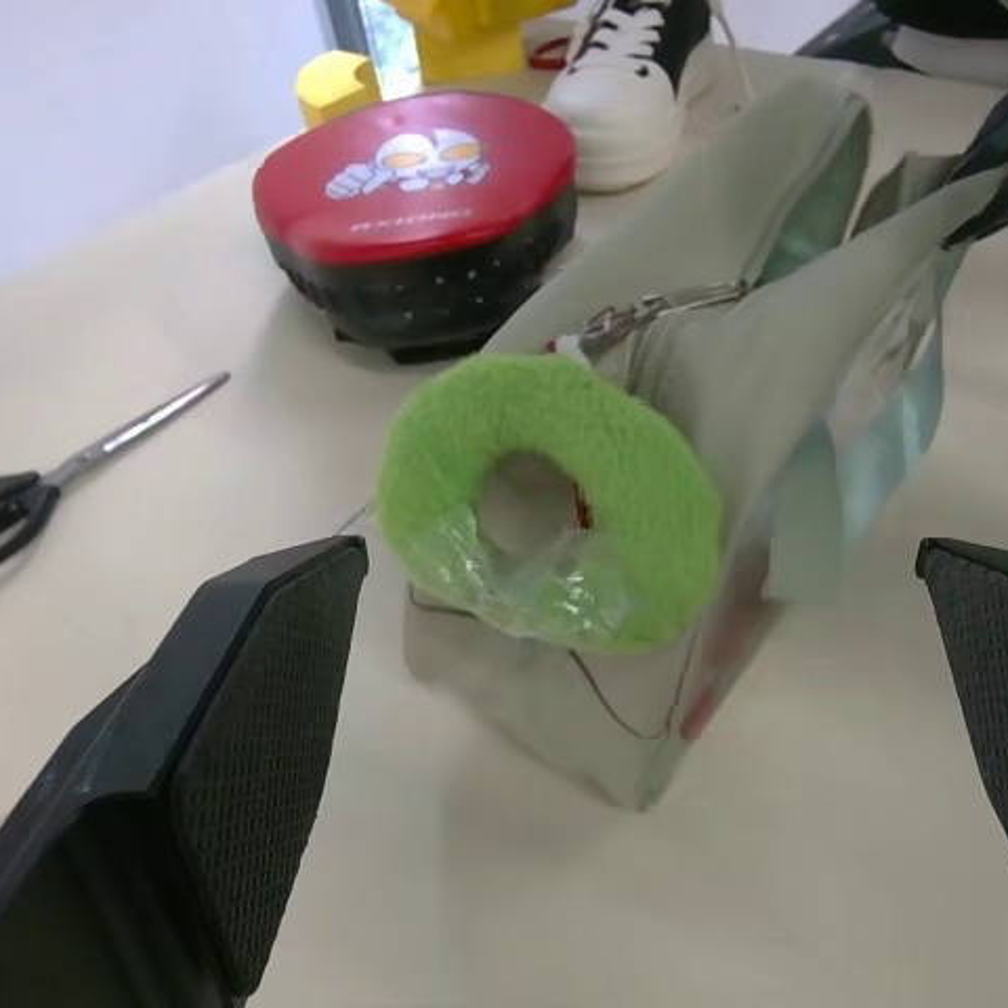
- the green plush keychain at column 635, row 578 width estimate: 8 centimetres
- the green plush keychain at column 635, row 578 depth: 17 centimetres
